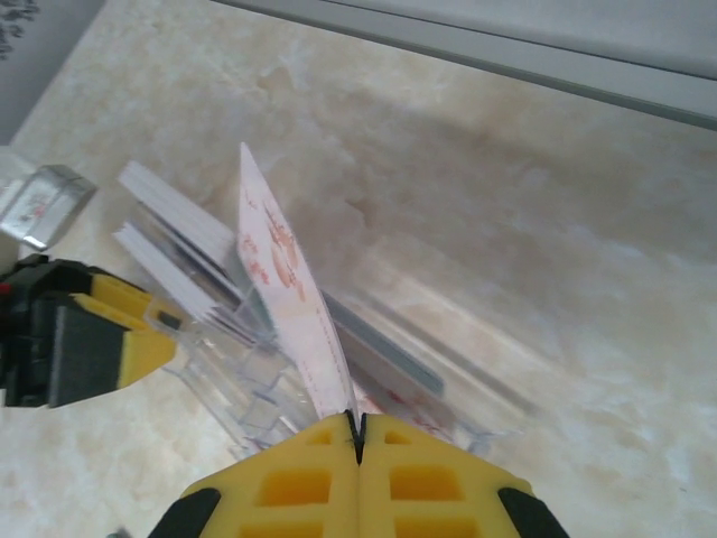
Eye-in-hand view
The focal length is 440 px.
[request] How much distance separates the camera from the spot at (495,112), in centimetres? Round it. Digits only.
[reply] 26
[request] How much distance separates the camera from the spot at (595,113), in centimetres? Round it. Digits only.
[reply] 23
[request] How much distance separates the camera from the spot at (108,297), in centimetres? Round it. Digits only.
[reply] 29
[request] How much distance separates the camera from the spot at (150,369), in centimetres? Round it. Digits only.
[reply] 26
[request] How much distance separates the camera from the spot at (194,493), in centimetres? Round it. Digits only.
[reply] 6
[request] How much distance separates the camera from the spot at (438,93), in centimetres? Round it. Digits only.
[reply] 28
